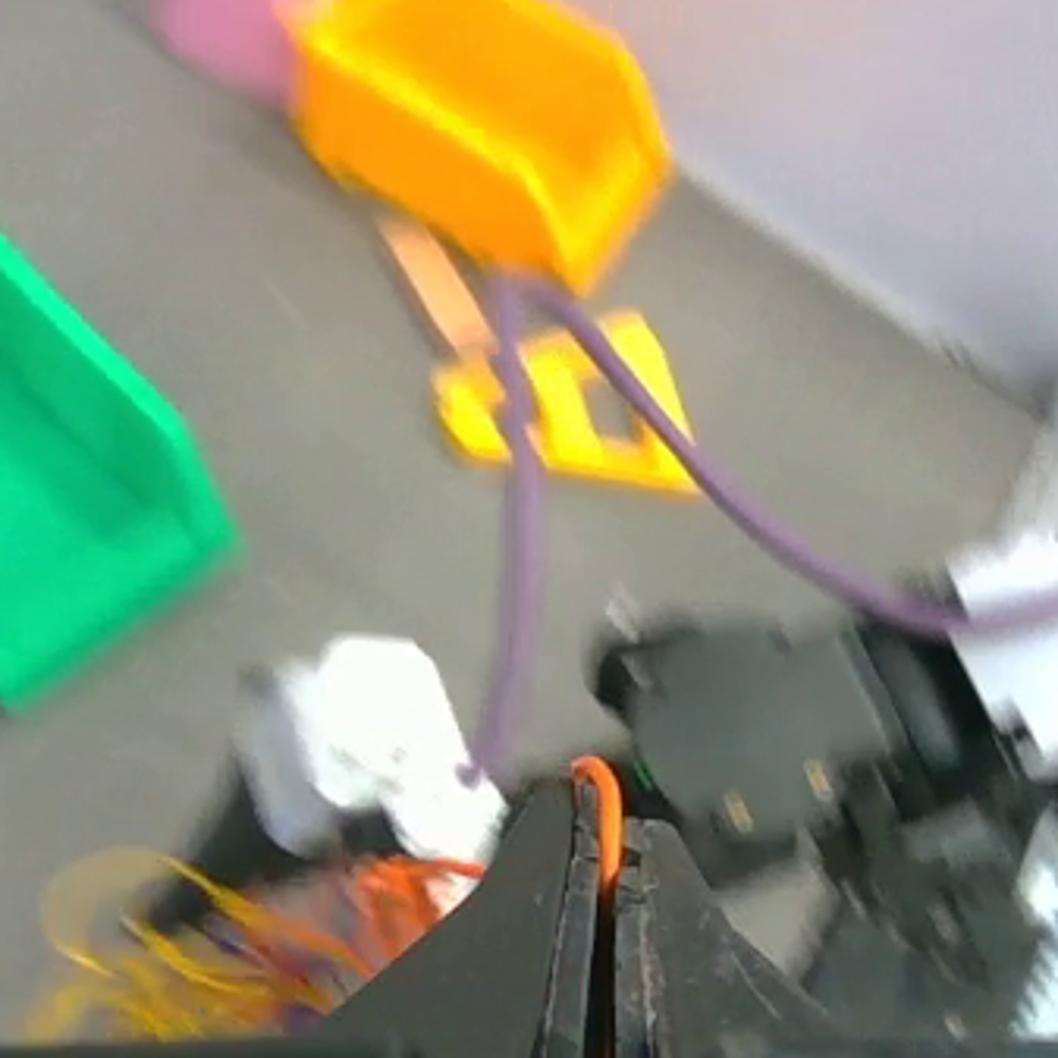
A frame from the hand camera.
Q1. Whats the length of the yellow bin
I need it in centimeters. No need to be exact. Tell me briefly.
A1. Estimated 20 centimetres.

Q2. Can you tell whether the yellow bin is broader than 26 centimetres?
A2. no

